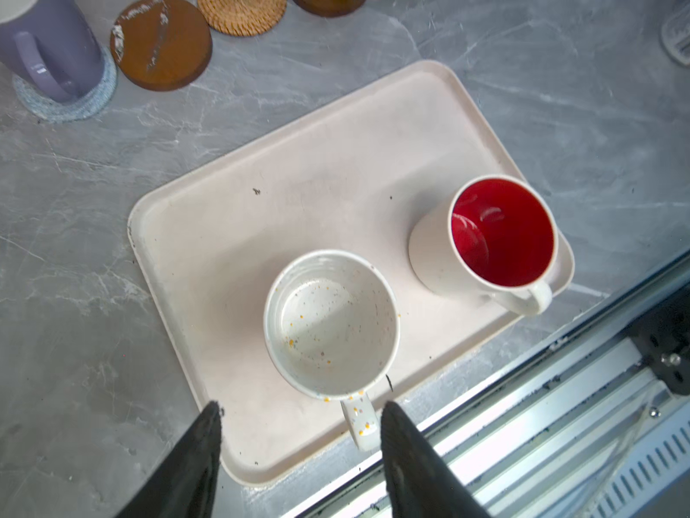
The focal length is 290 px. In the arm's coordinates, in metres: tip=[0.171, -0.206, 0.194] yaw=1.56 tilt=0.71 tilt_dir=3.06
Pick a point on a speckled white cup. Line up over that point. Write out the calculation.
Speckled white cup: pixel (330, 315)
Going straight down, the gripper lands at: (294, 375)
Gap right in the image ≈ 0.037 m
Gap up in the image ≈ 0.038 m
Image right, in the arm's axes = (cos(yaw), sin(yaw)) = (cos(1.56), sin(1.56)) = (0.011, 1.000)
Image up, in the arm's axes = (-sin(yaw), cos(yaw)) = (-1.000, 0.011)
Move = gap right · image right + gap up · image up = 0.037 · (0.011, 1.000) + 0.038 · (-1.000, 0.011) = (-0.038, 0.037) m
New position = tip + move = (0.171, -0.206) + (-0.038, 0.037) = (0.133, -0.169) m
Length of the move = √((-0.038)² + 0.037²) = 0.053 m
Already lined up (within 0.02 m)? 0.053 ≥ 0.02, so no
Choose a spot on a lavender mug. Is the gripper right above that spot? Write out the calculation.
Lavender mug: pixel (37, 35)
Going straight down, the gripper lands at: (294, 375)
Gap right in the image ≈ -0.215 m
Gap up in the image ≈ 0.249 m
Image right, in the arm's axes = (cos(yaw), sin(yaw)) = (cos(1.56), sin(1.56)) = (0.011, 1.000)
Image up, in the arm's axes = (-sin(yaw), cos(yaw)) = (-1.000, 0.011)
Move = gap right · image right + gap up · image up = -0.215 · (0.011, 1.000) + 0.249 · (-1.000, 0.011) = (-0.251, -0.212) m
New position = tip + move = (0.171, -0.206) + (-0.251, -0.212) = (-0.080, -0.418) m
Length of the move = √((-0.251)² + (-0.212)²) = 0.329 m
Lined up (within 0.02 m)? 0.329 ≥ 0.02, so no
